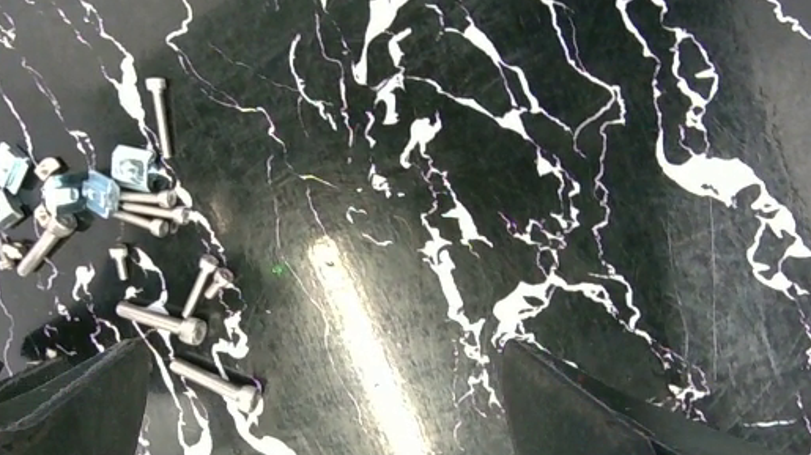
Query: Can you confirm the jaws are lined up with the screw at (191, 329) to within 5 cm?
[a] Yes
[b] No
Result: b
